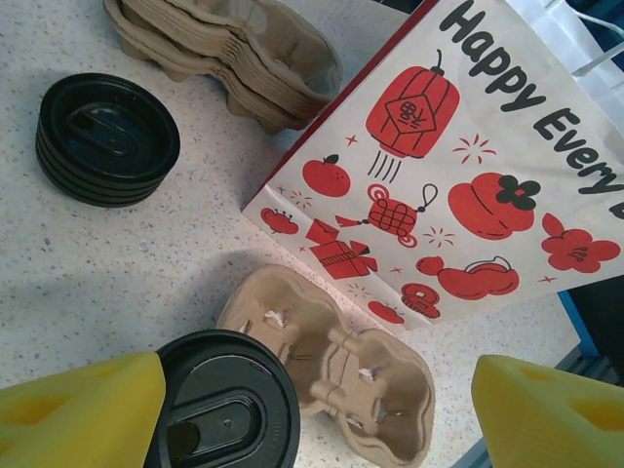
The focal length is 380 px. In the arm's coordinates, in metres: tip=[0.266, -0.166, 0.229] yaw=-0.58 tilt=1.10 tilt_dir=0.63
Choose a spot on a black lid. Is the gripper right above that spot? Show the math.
Black lid: pixel (107, 136)
Spot straight below the gripper: (193, 402)
Offset right in the image ≈ -0.069 m
Offset up in the image ≈ 0.180 m
Image right, in the arm's axes = (cos(yaw), sin(yaw)) = (cos(-0.58), sin(-0.58)) = (0.836, -0.548)
Image up, in the arm's axes = (-sin(yaw), cos(yaw)) = (0.548, 0.836)
Move = offset right × image right + offset up × image up = -0.069 × (0.836, -0.548) + 0.180 × (0.548, 0.836) = (0.041, 0.188) m
Target = tip + move = (0.266, -0.166) + (0.041, 0.188) = (0.307, 0.022) m
Length of the move = √(0.041² + 0.188²) = 0.192 m
Lined up (within 0.02 m)? 0.192 ≥ 0.02, so no
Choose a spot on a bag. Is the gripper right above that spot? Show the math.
Bag: pixel (453, 190)
Spot straight below the gripper: (193, 402)
Offset right in the image ≈ 0.137 m
Offset up in the image ≈ 0.135 m
Image right, in the arm's axes = (cos(yaw), sin(yaw)) = (cos(-0.58), sin(-0.58)) = (0.836, -0.548)
Image up, in the arm's axes = (-sin(yaw), cos(yaw)) = (0.548, 0.836)
Move = offset right × image right + offset up × image up = 0.137 × (0.836, -0.548) + 0.135 × (0.548, 0.836) = (0.189, 0.038) m
Target = tip + move = (0.266, -0.166) + (0.189, 0.038) = (0.455, -0.128) m
Length of the move = √(0.189² + 0.038²) = 0.193 m
Lined up (within 0.02 m)? 0.193 ≥ 0.02, so no
